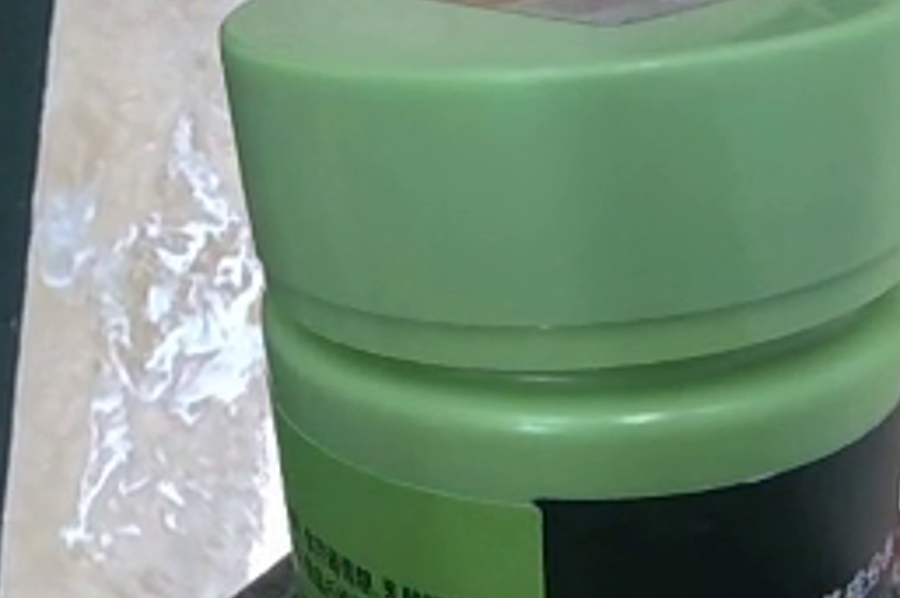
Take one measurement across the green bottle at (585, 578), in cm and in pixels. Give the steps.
Physical size ≈ 4.4 cm
Edge pixels: (299, 578), (887, 578)
Size in the image = 887 - 299 = 588 px
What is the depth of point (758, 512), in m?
0.090
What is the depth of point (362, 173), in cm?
7.9
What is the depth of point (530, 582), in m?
0.089
